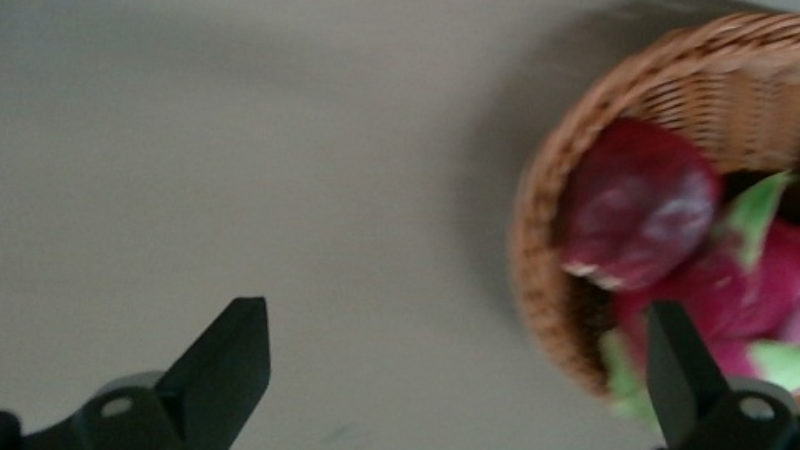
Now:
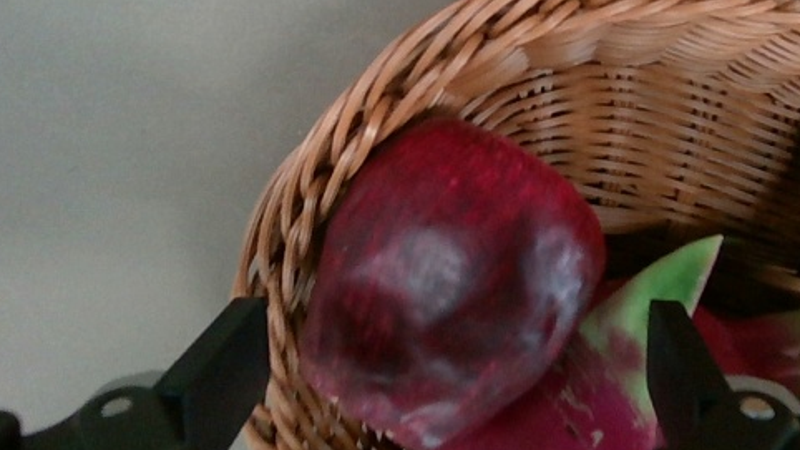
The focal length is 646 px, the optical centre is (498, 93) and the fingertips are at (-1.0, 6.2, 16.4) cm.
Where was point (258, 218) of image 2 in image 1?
[528, 177]
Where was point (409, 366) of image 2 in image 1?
[623, 249]
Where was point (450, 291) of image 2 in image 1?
[643, 210]
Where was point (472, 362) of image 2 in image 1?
[655, 246]
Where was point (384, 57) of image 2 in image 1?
[594, 88]
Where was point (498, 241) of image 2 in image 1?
[667, 182]
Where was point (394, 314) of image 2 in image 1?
[615, 221]
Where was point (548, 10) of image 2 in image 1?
[684, 56]
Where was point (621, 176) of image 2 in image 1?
[715, 141]
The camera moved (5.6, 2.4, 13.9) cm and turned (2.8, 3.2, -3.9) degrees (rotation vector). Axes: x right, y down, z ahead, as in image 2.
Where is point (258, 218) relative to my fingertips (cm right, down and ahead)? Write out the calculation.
Same point in image 1: (528, 177)
Lens distortion: small
With the camera's turn undone = (528, 177) rotated by (-2.8, -3.2, 3.9) degrees = (485, 210)
Shift in x = 485 - 258 = 227 px
Pixels from centre = 485 - 498 = -13 px
Depth = (focal length · move right - pixels from centre · move ahead) / shift = (646 · 5.6 - (-13) · 13.9) / 227 = (3617.6 - (-180.7)) / 227 = 3798.3 / 227 = 16.7 cm
Right of the camera = (x - centre x) · depth / focal length = (258 - 498) · 16.7 / 646 = -6.2 cm
Down from the camera = (y - centre y) · depth / focal length = (218 - 93) · 16.7 / 646 = 3.2 cm
From the fingertips = (right, down, depth) - fingertips = (-6.2, 3.2, 16.7) - (-1.0, 6.2, 16.4) = (-5.2, -3.0, 0.3) cm
Between the fingers? no
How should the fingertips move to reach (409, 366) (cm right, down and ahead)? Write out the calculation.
Same point in image 1: (623, 249)
Lens distortion: small
With the camera's turn undone = (623, 249) rotated by (-2.8, -3.2, 3.9) degrees = (575, 288)
Shift in x = 575 - 409 = 166 px
Pixels from centre = 575 - 498 = 77 px
Depth = (focal length · move right - pixels from centre · move ahead) / shift = (646 · 5.6 - 77 · 13.9) / 166 = (3617.6 - 1070.3) / 166 = 2547.3 / 166 = 15.3 cm
Right of the camera = (x - centre x) · depth / focal length = (409 - 498) · 15.3 / 646 = -2.1 cm
Down from the camera = (y - centre y) · depth / focal length = (366 - 93) · 15.3 / 646 = 6.5 cm
From the fingertips = (right, down, depth) - fingertips = (-2.1, 6.5, 15.3) - (-1.0, 6.2, 16.4) = (-1.1, 0.3, -1.1) cm
Between the fingers? yes
